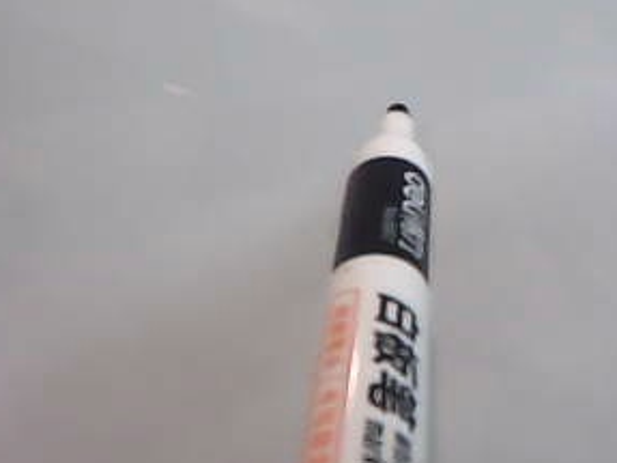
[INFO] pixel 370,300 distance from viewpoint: 12 cm
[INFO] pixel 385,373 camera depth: 11 cm
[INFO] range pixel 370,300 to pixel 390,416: 2 cm
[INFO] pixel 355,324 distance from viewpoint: 12 cm
